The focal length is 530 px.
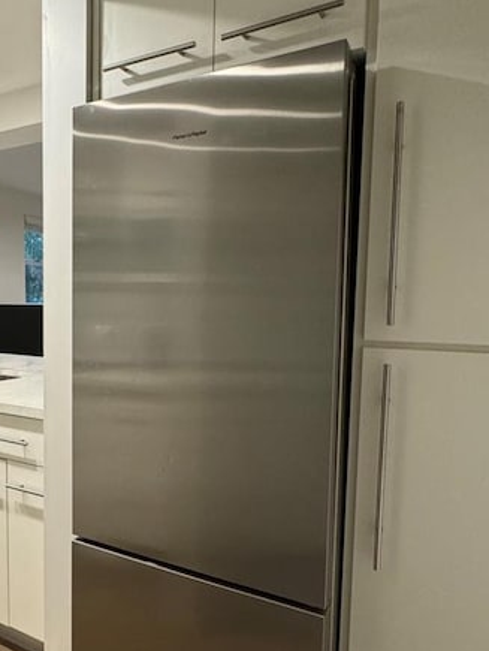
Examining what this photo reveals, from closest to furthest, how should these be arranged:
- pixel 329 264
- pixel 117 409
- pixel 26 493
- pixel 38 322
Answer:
pixel 329 264 < pixel 117 409 < pixel 26 493 < pixel 38 322

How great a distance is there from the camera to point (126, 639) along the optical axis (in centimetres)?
124

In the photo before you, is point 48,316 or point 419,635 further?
point 48,316

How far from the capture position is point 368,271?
115cm

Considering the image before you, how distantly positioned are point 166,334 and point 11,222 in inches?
214

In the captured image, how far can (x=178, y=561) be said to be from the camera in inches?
46.6

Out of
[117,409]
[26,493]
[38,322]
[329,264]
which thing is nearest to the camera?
[329,264]

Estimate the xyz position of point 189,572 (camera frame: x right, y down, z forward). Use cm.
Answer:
(-13, 57, 119)

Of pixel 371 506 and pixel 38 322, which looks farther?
pixel 38 322

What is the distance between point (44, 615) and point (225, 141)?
1502 mm

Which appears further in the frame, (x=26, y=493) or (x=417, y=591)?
(x=26, y=493)

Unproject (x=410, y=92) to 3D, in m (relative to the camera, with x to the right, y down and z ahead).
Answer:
(0.31, -0.46, 1.12)

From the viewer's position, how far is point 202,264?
1.16m

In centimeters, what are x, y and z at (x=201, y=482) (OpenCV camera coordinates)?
(-10, 35, 115)

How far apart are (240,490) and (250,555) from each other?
0.46 feet

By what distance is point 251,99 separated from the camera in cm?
111

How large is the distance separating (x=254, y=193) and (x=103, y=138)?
0.43 metres

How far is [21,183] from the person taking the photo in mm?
5577

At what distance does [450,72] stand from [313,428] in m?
0.73

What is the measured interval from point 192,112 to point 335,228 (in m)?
0.41

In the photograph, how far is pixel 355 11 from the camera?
3.78 feet

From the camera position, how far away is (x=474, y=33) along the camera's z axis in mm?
1084

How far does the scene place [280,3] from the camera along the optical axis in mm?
1201
